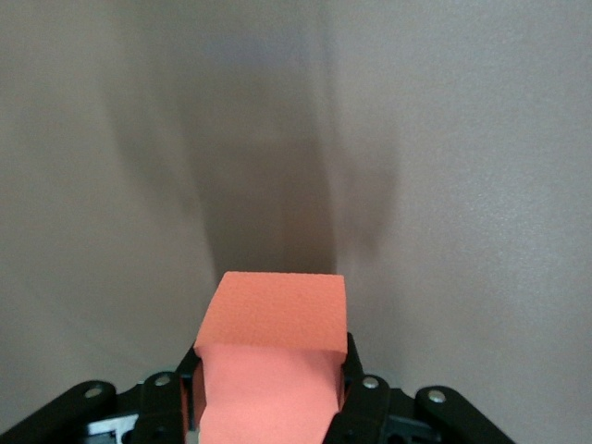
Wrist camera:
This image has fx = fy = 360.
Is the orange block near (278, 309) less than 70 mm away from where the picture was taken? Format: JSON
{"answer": false}
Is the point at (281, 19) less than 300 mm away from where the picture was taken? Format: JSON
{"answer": true}
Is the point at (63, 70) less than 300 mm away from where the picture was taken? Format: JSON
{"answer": true}
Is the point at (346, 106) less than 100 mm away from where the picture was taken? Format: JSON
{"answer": false}
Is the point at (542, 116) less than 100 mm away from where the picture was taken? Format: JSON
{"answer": false}
